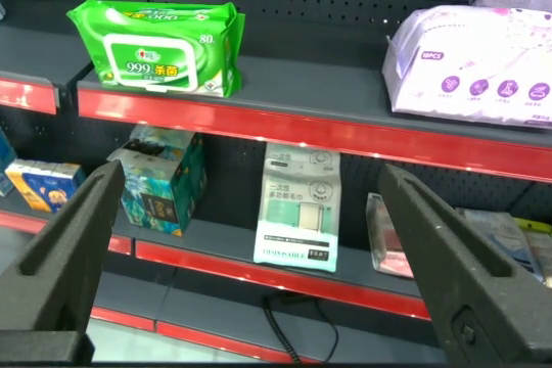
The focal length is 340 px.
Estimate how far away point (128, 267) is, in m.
1.040
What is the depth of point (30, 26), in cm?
58.4
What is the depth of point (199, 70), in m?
0.414
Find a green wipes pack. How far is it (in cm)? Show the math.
Position in the image: (157, 46)
Opposite edges: (85, 46), (238, 50)
Size in the image = sqrt((238 - 85)^2 + (50 - 46)^2) = 153 px
Actual size: about 19.1 cm
Distance = focal length * actual size / size in the image = 340 * 19.1 / 153 = 42.4 cm
